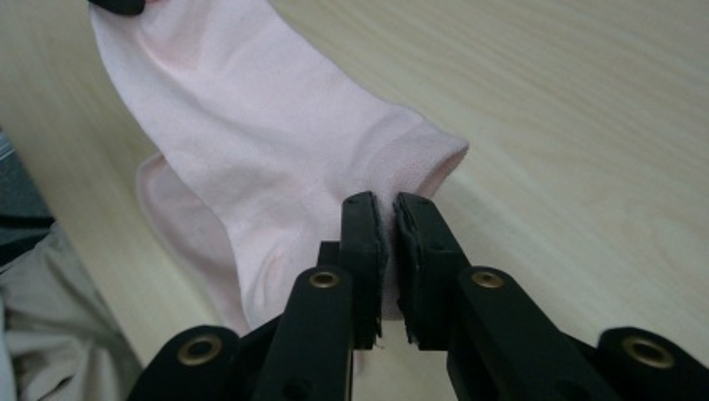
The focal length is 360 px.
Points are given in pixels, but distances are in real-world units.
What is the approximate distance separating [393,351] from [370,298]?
0.425 ft

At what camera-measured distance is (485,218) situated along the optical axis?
0.212m

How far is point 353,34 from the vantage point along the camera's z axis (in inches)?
10.95

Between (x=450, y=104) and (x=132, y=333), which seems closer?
(x=132, y=333)

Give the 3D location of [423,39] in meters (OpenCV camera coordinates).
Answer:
(0.052, -0.119, 0.269)

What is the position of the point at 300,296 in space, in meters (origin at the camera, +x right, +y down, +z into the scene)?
(-0.010, 0.017, 0.066)

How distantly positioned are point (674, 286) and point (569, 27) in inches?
7.22

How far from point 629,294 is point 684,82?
14.9cm

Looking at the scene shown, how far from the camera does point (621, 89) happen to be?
0.771ft

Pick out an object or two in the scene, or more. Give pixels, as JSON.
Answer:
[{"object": "sock", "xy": [276, 142]}]

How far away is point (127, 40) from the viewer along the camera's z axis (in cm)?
15.2

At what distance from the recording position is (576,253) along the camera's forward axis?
0.199 m

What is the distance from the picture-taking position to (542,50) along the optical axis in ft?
0.831

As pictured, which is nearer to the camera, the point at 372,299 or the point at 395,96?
the point at 372,299

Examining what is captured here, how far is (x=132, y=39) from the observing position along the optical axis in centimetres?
15.4

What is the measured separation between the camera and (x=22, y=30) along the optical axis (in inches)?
12.76

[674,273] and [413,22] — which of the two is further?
[413,22]

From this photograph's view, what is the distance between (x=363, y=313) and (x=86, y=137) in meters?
0.288
